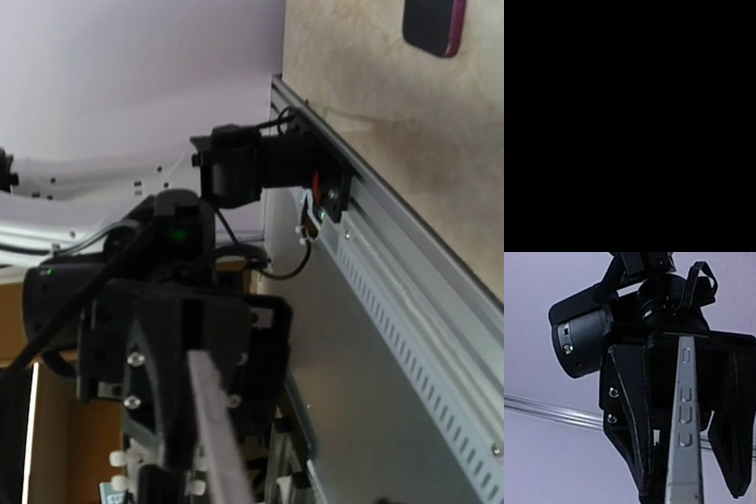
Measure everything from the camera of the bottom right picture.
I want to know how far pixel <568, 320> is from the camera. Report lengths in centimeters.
I'd estimate 29 cm.
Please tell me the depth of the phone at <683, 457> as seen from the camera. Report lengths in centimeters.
Roughly 9 cm from the viewpoint.
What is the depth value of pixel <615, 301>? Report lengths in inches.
Close to 12 in.
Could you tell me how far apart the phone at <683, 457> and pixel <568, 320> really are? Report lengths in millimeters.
Just about 225 mm.
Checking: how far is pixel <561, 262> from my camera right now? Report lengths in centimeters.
Somewhere near 69 cm.
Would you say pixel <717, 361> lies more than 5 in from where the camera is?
Yes
